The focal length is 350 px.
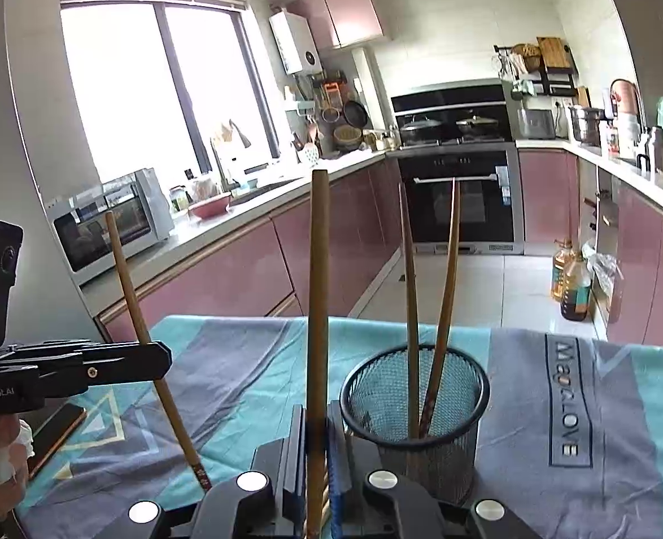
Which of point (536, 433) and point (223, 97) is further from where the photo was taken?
point (223, 97)

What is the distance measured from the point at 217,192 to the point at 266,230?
576mm

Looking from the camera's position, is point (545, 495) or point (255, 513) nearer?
point (255, 513)

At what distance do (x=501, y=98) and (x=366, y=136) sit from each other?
3.594 ft

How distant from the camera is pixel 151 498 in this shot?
9.09 inches

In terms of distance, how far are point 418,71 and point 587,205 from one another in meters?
1.622

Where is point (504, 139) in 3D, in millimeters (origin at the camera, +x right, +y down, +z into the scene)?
(1126, -899, 1980)

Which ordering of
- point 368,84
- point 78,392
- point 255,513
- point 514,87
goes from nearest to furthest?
point 255,513 → point 78,392 → point 514,87 → point 368,84

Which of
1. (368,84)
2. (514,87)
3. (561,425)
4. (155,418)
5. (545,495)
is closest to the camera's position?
(545,495)

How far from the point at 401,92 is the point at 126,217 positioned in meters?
2.370

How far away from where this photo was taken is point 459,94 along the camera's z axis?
86.77 inches

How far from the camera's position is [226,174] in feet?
5.503

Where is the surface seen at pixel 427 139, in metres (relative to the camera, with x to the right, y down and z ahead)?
(0.671, -0.931, 2.261)

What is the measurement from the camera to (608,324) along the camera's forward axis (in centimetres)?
108.2

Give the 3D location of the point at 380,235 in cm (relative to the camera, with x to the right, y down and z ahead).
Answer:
(31.4, -21.8, 219.9)

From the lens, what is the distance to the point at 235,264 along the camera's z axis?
1.043 meters

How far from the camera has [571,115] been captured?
148.7 centimetres

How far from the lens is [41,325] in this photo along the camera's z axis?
46.4cm

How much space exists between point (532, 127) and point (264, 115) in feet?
5.900

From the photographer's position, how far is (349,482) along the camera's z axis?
2.83 inches

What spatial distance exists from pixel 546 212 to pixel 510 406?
2141 mm

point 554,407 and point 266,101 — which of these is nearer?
point 554,407

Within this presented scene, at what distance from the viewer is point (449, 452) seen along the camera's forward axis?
154mm
